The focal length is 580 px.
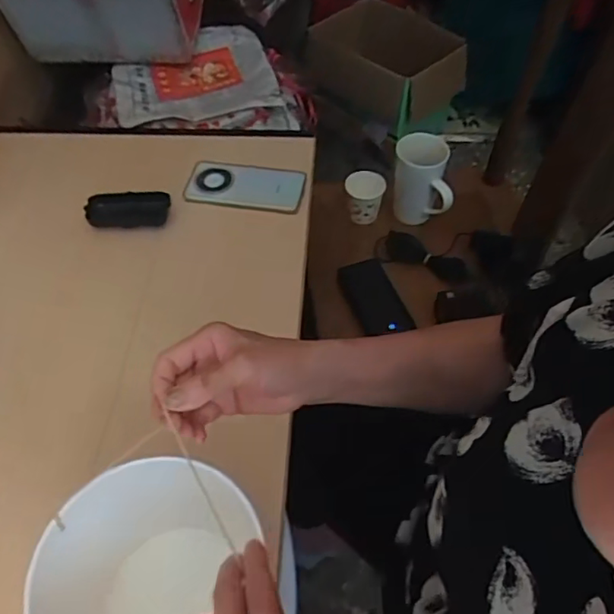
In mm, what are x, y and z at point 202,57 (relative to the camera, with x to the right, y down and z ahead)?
(-245, -585, 1369)

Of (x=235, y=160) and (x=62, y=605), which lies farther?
(x=235, y=160)

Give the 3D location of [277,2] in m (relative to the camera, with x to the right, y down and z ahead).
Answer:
(-0.080, -0.834, 1.601)

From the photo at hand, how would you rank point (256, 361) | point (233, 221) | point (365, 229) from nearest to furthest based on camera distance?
point (256, 361)
point (233, 221)
point (365, 229)

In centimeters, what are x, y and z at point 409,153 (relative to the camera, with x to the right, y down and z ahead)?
(17.7, -26.7, 101.5)

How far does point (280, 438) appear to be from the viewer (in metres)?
0.616

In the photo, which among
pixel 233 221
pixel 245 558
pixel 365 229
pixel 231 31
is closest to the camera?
pixel 245 558

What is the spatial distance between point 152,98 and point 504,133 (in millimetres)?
749

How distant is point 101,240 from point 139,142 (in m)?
0.166

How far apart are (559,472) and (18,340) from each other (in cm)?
80.7

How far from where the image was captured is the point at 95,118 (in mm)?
1350

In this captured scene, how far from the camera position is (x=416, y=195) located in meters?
1.054

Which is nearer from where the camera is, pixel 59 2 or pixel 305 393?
pixel 305 393

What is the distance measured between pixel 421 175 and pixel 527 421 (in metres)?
0.766

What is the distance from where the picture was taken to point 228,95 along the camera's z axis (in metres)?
1.318

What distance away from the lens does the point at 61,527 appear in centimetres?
44.1

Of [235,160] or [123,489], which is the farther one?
[235,160]

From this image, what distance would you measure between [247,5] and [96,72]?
0.468 m

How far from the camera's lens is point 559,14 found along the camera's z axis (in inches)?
36.17

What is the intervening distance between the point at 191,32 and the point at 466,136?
122.4cm

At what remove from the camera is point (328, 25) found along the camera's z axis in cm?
177.4

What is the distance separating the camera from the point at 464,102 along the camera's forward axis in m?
2.172

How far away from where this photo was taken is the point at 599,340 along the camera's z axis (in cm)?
32.0
